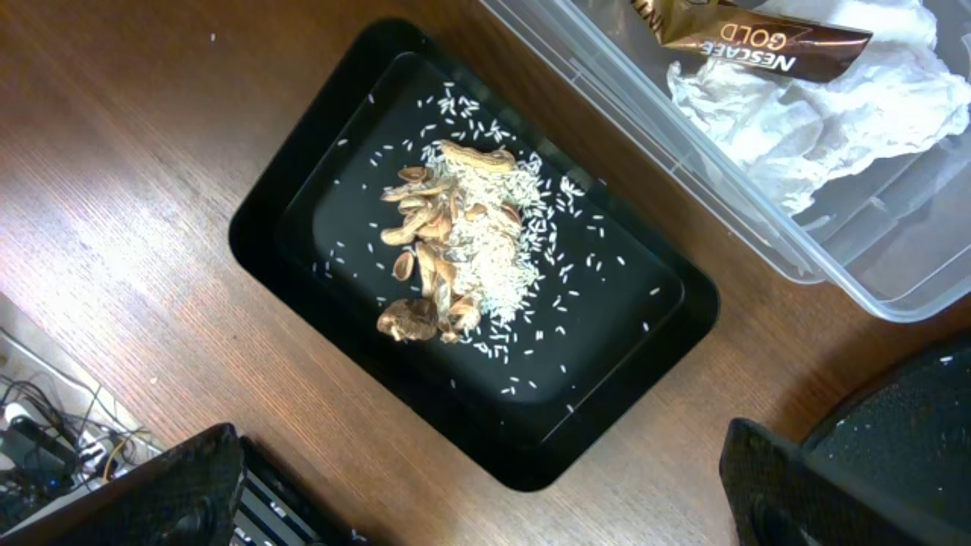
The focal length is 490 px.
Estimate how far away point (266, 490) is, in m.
0.38
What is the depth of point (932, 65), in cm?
27.0
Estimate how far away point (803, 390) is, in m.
0.33
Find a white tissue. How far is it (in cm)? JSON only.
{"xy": [804, 131], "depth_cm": 28.5}
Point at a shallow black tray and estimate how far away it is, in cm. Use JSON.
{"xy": [311, 210], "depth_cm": 34.7}
